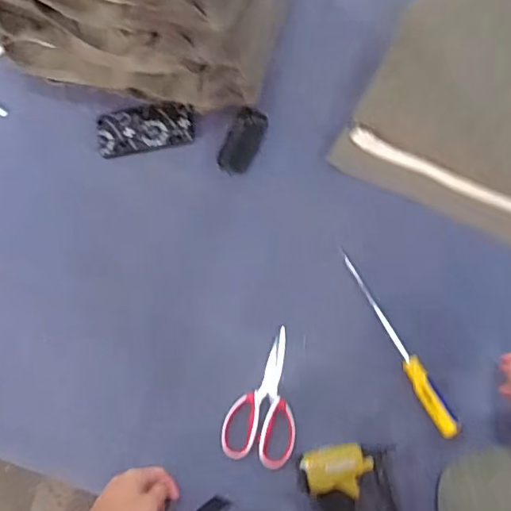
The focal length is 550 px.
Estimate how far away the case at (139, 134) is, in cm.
91.8
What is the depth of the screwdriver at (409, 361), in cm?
80.7
